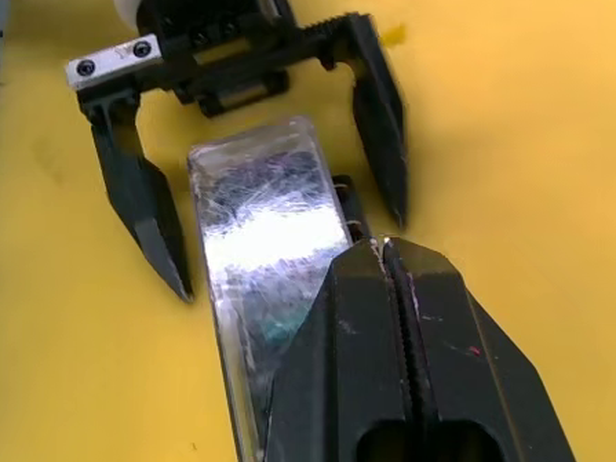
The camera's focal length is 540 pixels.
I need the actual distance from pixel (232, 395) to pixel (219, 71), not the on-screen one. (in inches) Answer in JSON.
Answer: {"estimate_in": 5}
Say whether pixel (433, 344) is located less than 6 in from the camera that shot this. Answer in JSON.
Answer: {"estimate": true}
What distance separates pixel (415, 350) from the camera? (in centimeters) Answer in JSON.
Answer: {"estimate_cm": 7}
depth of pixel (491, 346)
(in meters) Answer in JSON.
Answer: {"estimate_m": 0.07}
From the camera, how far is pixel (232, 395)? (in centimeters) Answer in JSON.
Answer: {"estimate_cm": 13}
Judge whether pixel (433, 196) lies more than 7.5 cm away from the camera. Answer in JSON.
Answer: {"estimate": true}
